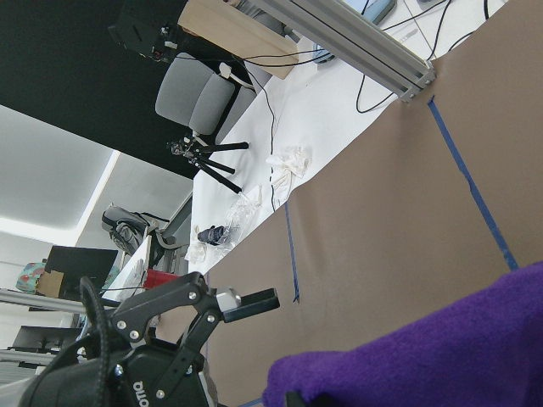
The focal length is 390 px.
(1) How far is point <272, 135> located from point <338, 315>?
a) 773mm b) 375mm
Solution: a
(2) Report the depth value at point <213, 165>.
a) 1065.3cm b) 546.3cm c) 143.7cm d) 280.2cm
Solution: c
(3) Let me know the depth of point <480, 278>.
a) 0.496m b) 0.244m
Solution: a
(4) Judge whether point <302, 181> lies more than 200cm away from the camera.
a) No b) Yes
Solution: a
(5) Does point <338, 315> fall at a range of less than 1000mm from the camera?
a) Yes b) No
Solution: a
